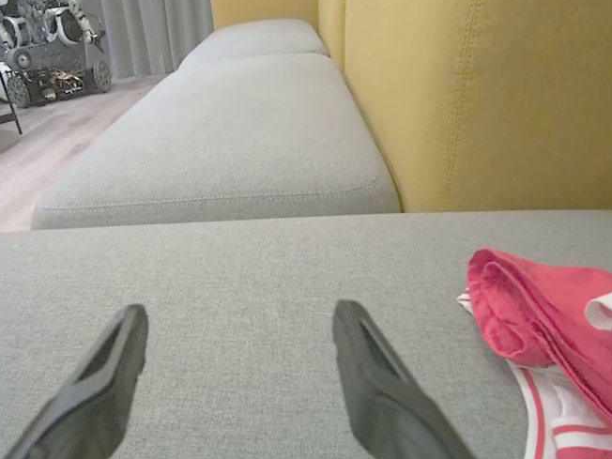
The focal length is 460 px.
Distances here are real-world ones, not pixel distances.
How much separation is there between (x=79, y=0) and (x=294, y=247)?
3.463 meters

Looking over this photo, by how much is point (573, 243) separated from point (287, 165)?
37.5 centimetres

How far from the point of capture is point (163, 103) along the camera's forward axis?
1.034m

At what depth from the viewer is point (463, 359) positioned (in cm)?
28.8

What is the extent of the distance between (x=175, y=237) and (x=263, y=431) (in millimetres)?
264

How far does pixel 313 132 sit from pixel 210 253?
42.9 centimetres

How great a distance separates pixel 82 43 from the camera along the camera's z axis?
3.125 meters

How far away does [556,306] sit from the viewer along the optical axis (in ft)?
0.867

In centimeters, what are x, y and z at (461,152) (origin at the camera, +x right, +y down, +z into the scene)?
(17.7, -8.7, 58.3)

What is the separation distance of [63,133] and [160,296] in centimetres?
233.9

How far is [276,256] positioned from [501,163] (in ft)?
1.027

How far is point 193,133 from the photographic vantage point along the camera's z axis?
31.06 inches

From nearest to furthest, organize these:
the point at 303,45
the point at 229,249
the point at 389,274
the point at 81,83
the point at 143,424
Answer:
the point at 143,424
the point at 389,274
the point at 229,249
the point at 303,45
the point at 81,83

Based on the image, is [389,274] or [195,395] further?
[389,274]

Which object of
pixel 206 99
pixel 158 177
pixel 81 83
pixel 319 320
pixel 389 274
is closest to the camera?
pixel 319 320

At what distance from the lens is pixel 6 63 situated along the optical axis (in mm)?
2948

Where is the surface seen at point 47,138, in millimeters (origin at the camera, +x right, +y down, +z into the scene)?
(-1304, -469, 2229)

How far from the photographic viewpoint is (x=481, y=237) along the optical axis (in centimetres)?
43.7

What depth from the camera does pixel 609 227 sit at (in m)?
0.464

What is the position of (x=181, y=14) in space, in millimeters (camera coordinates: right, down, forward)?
(-927, -1591, 3501)

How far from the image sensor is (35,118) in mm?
2625

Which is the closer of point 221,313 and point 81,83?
point 221,313

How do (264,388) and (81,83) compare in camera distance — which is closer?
(264,388)
